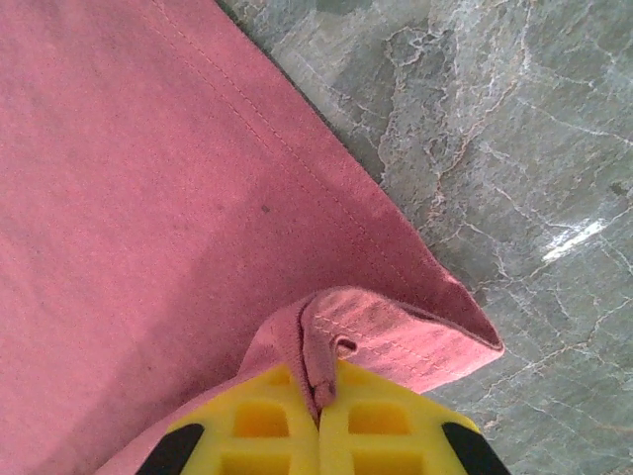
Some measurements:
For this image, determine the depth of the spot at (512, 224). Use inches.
5.1in

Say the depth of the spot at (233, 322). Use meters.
0.167m

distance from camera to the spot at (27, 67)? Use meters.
0.142m

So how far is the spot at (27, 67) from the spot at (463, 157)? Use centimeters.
16.0cm

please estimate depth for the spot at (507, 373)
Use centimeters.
15.3cm

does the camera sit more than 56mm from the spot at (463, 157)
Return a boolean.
true

